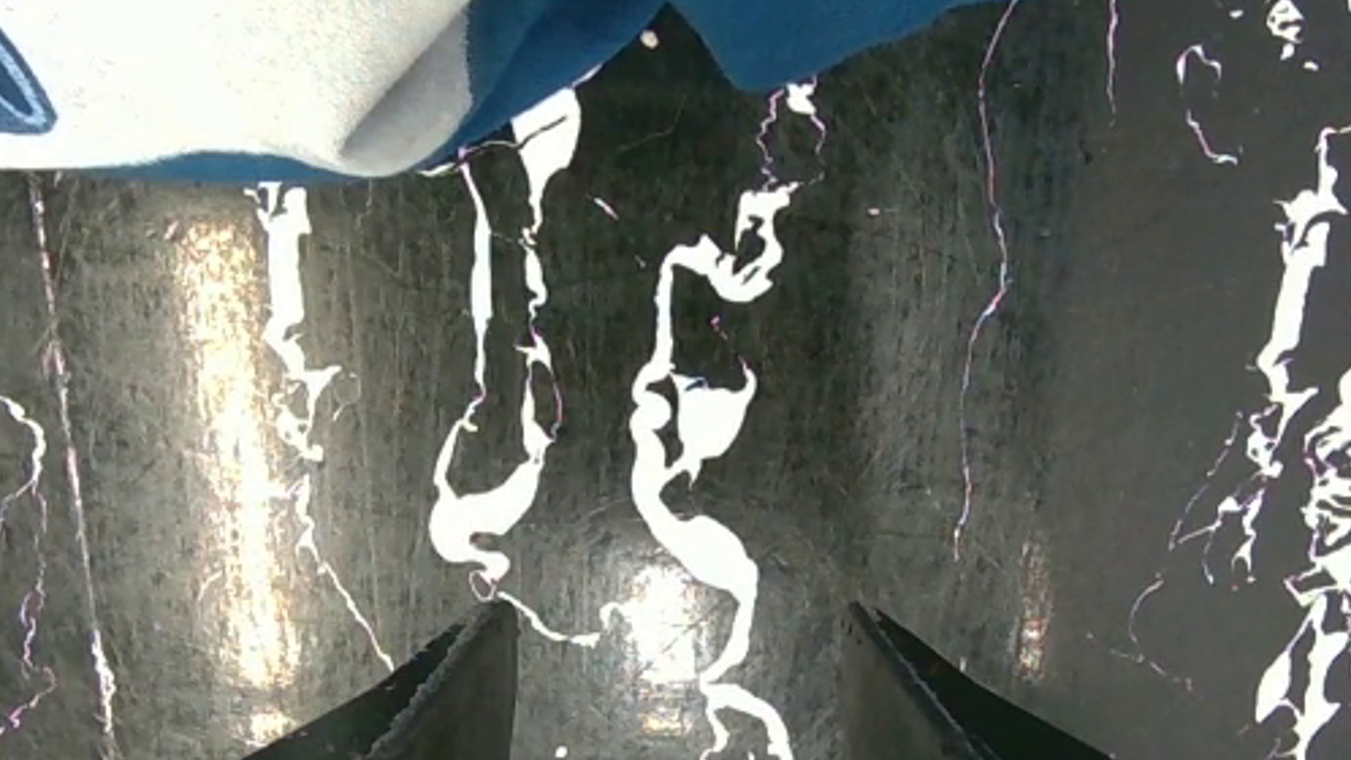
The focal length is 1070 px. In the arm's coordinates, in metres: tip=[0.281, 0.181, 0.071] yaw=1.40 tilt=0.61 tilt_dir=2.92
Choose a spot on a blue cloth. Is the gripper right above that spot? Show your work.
Blue cloth: at (166, 12)
Where the gripper would land: (666, 510)
Gap right in the image ≈ -0.059 m
Gap up in the image ≈ 0.081 m
Image right, in the arm's axes = (cos(yaw), sin(yaw)) = (cos(1.40), sin(1.40)) = (0.170, 0.985)
Image up, in the arm's axes = (-sin(yaw), cos(yaw)) = (-0.985, 0.170)
Move = gap right × image right + gap up × image up = -0.059 × (0.170, 0.985) + 0.081 × (-0.985, 0.170) = (-0.090, -0.044) m
Goal = tip + move = (0.281, 0.181) + (-0.090, -0.044) = (0.191, 0.137) m
Distance to move = √((-0.090)² + (-0.044)²) = 0.100 m
Lined up (within 0.02 m)? 0.100 ≥ 0.02, so no
